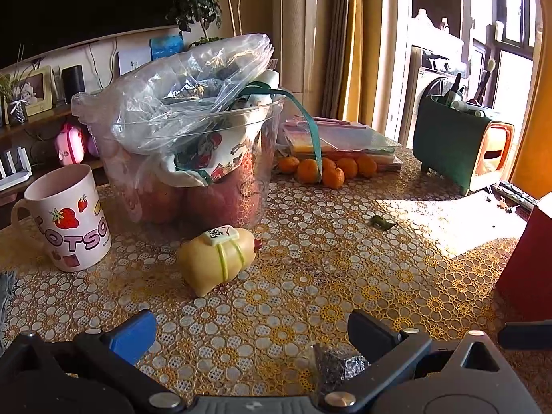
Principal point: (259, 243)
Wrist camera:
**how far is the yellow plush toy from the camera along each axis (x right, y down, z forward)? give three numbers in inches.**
[-1.3, 0.6, 9.6]

